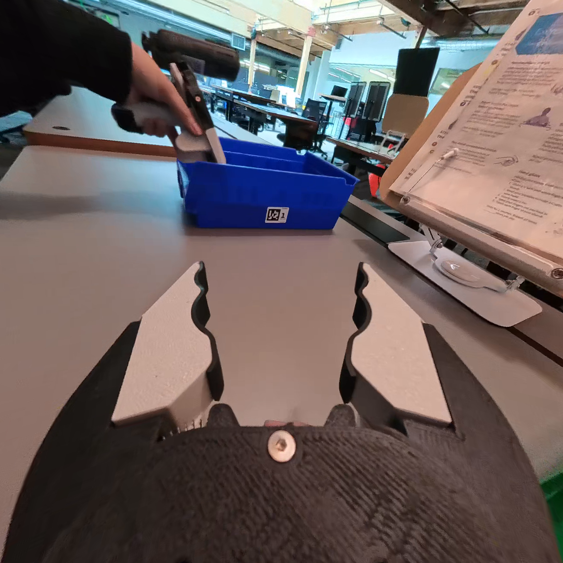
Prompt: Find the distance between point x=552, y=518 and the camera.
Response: Around 16.0 centimetres

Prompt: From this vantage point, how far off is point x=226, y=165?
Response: Around 31.8 centimetres

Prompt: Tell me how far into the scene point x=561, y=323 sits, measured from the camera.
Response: Around 37.3 centimetres

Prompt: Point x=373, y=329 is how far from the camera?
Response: Around 8.4 centimetres

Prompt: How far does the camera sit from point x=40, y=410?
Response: Around 15.3 centimetres

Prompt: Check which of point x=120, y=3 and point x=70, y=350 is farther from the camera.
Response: Point x=120, y=3

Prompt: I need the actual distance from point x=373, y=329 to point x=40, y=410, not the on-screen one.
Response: Around 21.1 centimetres

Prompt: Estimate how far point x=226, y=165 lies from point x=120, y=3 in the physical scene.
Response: Around 746.4 centimetres

